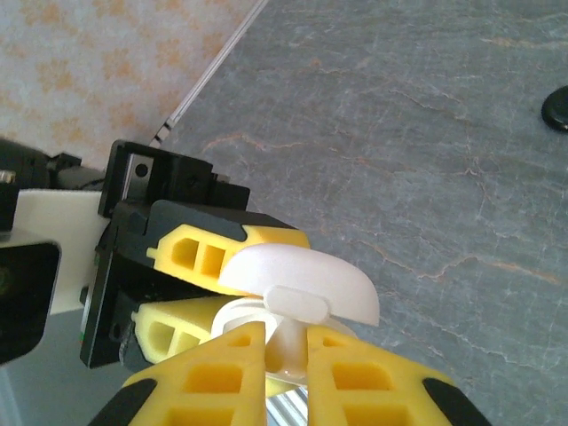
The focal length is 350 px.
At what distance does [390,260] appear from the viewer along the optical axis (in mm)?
390

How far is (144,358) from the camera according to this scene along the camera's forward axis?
0.417 feet

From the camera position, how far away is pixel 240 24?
634 mm

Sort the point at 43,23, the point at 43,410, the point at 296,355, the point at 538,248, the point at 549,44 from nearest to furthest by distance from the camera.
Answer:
the point at 296,355 < the point at 538,248 < the point at 549,44 < the point at 43,410 < the point at 43,23

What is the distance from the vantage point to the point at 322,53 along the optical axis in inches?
20.19

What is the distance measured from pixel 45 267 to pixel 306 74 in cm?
47.2

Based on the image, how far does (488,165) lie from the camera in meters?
0.37

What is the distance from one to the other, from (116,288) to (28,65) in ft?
1.76

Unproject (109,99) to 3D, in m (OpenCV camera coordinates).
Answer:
(-0.313, -0.194, 0.605)

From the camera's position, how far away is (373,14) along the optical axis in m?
0.49

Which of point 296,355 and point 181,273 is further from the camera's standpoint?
point 181,273

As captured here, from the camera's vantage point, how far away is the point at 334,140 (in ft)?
1.52

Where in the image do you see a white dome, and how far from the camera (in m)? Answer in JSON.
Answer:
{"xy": [302, 280], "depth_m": 0.088}

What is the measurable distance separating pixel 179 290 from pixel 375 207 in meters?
0.31

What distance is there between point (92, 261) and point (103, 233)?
0.042 feet

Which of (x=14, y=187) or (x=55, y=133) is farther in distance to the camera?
(x=55, y=133)

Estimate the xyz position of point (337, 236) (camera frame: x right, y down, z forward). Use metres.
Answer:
(0.061, 0.032, 0.425)

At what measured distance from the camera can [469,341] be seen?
1.103ft
